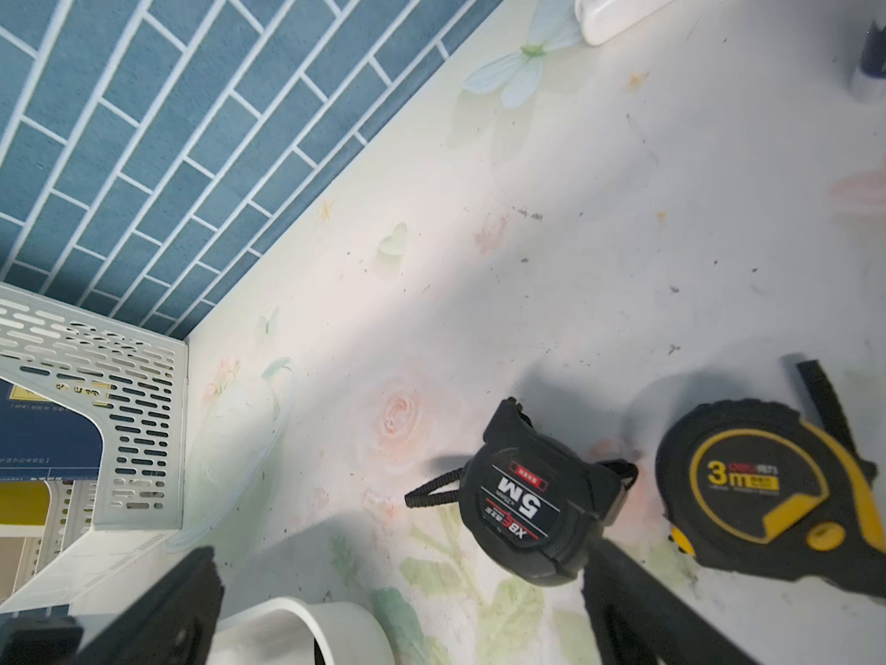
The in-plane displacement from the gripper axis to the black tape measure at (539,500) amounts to 7 centimeters to the right and 5 centimeters down.
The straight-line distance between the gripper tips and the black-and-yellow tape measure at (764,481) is 15 centimeters.
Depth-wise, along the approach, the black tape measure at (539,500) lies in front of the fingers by 7 centimeters.
